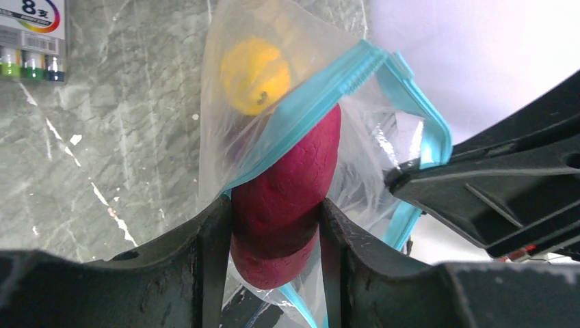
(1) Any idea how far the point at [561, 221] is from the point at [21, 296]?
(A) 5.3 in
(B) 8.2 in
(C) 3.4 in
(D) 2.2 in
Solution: B
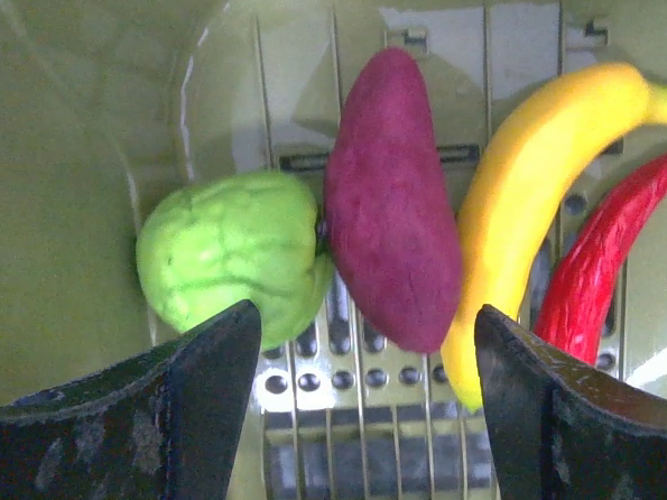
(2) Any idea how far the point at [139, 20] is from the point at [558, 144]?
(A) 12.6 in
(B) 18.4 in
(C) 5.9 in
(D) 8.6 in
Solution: C
